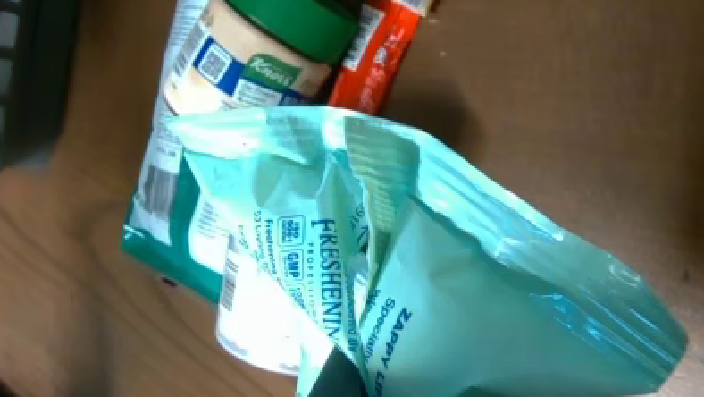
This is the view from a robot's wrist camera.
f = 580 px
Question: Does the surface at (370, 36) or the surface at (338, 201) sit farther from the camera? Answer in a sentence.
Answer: I'd go with the surface at (370, 36).

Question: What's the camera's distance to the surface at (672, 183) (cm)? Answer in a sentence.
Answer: That's 20.2cm.

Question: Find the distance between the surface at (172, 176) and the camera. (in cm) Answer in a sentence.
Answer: The depth is 37.7cm.

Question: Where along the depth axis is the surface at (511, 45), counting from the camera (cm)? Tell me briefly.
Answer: Somewhere near 24.5cm.

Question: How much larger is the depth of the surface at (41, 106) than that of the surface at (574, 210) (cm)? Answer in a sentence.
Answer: It's 27.0cm deeper.

